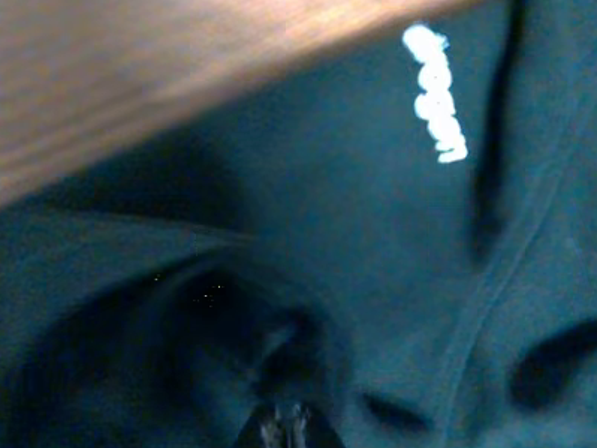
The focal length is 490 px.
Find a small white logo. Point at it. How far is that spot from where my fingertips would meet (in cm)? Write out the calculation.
Where the fingertips would meet: pixel (285, 427), depth ≈ 9.5 cm
Small white logo: pixel (427, 44), depth ≈ 17.0 cm
Ahead = object depth - fingertip depth = 17.0 - 9.5 = 7.5 cm
Right of the fingertips ≈ 4.9 cm
Down from the fingertips ≈ -10.8 cm
Distance = √(ahead² + right² + down²) = √(7.5² + 4.9² + (-10.8)²) = 14.0 cm
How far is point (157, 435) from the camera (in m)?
0.15
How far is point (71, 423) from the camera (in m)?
0.15
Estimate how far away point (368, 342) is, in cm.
16.1
